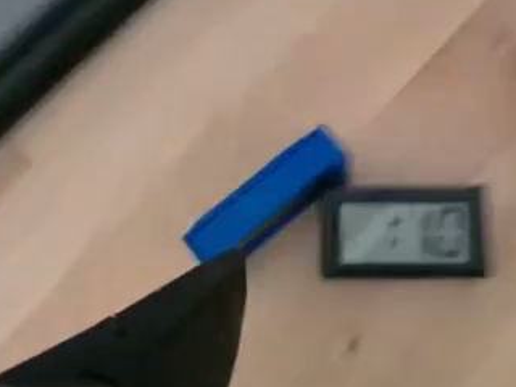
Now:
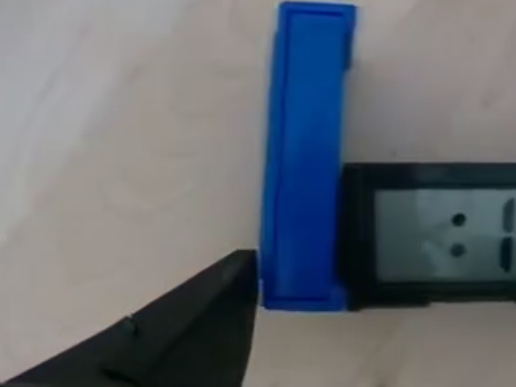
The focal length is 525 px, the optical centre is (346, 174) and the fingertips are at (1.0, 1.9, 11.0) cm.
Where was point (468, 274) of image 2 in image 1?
[401, 258]
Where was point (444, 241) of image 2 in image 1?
[385, 236]
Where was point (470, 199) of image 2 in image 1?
[403, 209]
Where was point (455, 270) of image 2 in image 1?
[393, 255]
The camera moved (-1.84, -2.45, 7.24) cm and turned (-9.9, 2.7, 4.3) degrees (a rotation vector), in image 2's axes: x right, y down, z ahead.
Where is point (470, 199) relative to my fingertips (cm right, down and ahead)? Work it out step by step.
Same point in image 1: (403, 209)
Lens distortion: small
Corrected for the turn = (403, 209) rotated by (9.9, -2.7, -4.3) degrees = (377, 115)
Disparity in x = 377 - 470 = -93 px
Pixels from centre = 377 - 346 = 31 px
Depth = (focal length * move right - pixels from centre * move ahead) / disparity = (525 * (-1.84) - 31 * 7.24) / (-93) = (-966 - 224.44) / (-93) = -1190.44 / (-93) = 12.8 cm
Right of the camera = (x - centre x) * depth / focal length = (470 - 346) * 12.8 / 525 = 3.0 cm
Down from the camera = (y - centre y) * depth / focal length = (199 - 174) * 12.8 / 525 = 0.6 cm
From the fingertips = (right, down, depth) - fingertips = (3.0, 0.6, 12.8) - (1.0, 1.9, 11.0) = (2.0, -1.3, 1.8) cm
Between the fingers? no
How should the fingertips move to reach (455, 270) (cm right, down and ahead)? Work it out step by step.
Same point in image 1: (393, 255)
Lens distortion: small
Corrected for the turn = (393, 255) rotated by (9.9, -2.7, -4.3) degrees = (370, 161)
Disparity in y = 161 - 270 = -109 px
Pixels from centre = 161 - 174 = -13 px
Depth = (focal length * move down - pixels from centre * move ahead) / disparity = (525 * (-2.45) - (-13) * 7.24) / (-109) = (-1286.25 - (-94.12)) / (-109) = -1192.13 / (-109) = 10.9 cm
Right of the camera = (x - centre x) * depth / focal length = (455 - 346) * 10.9 / 525 = 2.3 cm
Down from the camera = (y - centre y) * depth / focal length = (270 - 174) * 10.9 / 525 = 2.0 cm
From the fingertips = (right, down, depth) - fingertips = (2.3, 2.0, 10.9) - (1.0, 1.9, 11.0) = (1.3, 0.1, -0.1) cm
Between the fingers? yes
